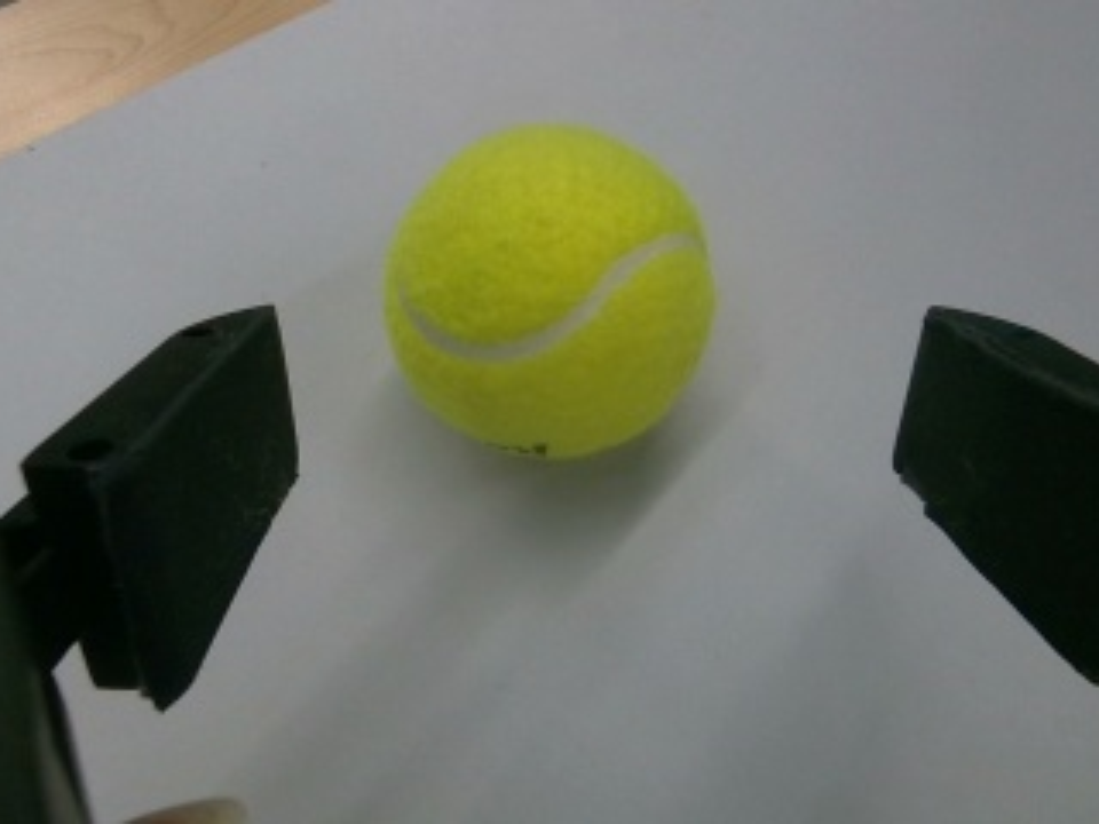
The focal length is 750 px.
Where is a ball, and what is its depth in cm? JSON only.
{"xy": [554, 283], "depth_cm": 12.2}
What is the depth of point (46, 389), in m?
0.172
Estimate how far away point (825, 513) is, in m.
0.169
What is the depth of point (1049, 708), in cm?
15.1
